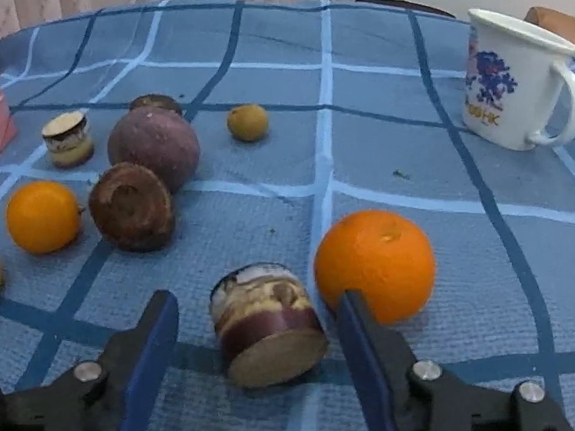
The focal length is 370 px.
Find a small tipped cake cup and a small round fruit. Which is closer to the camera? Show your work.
Small tipped cake cup: at (269, 324), depth: about 10.4 cm
Small round fruit: at (247, 122), depth: about 23.7 cm
Comparison: 10.4 < 23.7
Answer: small tipped cake cup
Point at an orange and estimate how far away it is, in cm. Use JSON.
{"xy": [376, 266], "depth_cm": 11.9}
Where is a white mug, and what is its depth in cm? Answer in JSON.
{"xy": [518, 87], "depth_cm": 21.0}
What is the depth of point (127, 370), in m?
0.07
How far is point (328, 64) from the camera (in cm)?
35.3
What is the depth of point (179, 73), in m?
0.35
